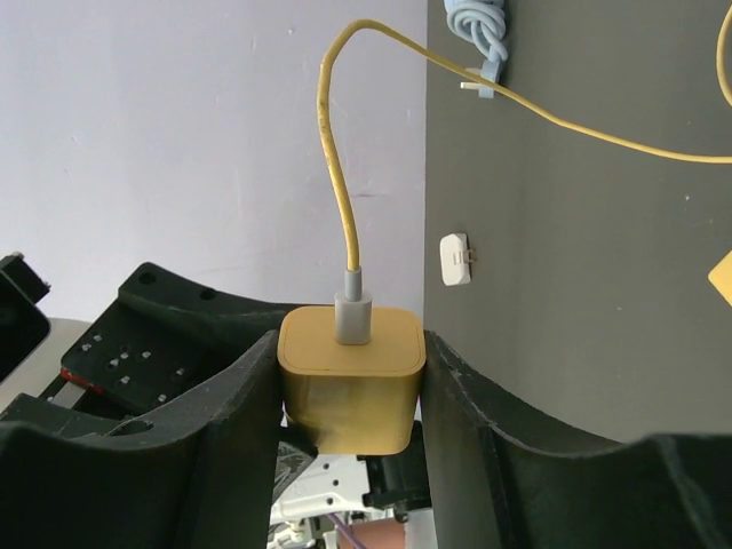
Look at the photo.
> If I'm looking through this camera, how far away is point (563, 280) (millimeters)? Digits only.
393
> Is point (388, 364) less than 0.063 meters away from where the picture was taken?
no
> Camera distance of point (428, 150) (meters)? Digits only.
0.675
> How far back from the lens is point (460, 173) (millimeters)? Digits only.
576
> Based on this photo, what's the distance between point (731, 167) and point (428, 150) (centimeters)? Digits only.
46.1
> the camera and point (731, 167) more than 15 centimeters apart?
yes
